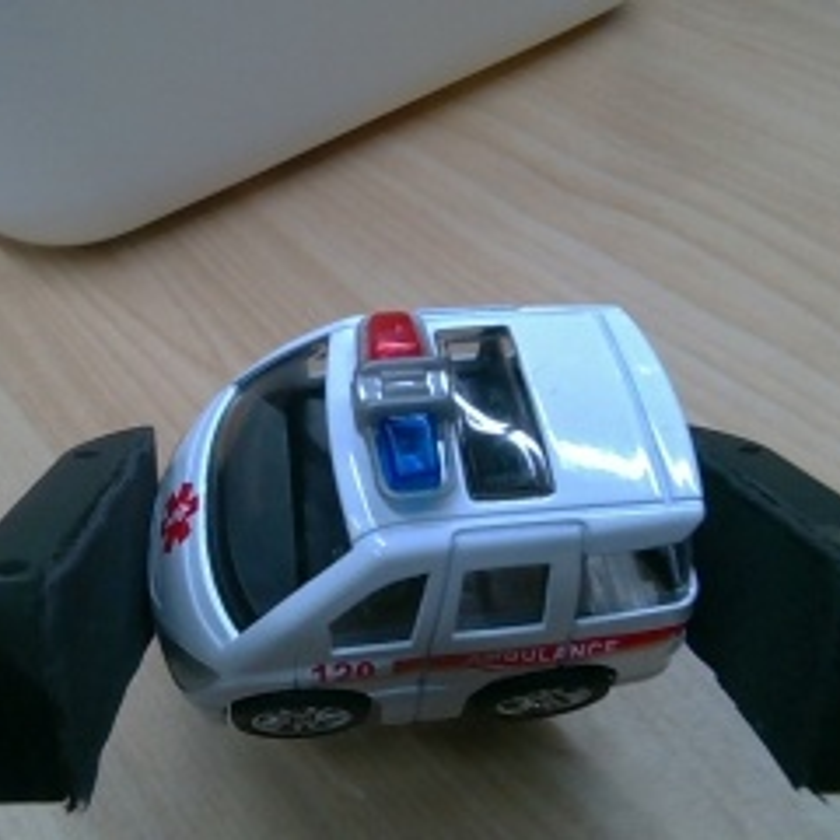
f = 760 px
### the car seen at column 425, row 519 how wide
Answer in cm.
~5.8 cm

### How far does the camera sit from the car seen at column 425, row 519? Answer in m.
~0.072 m

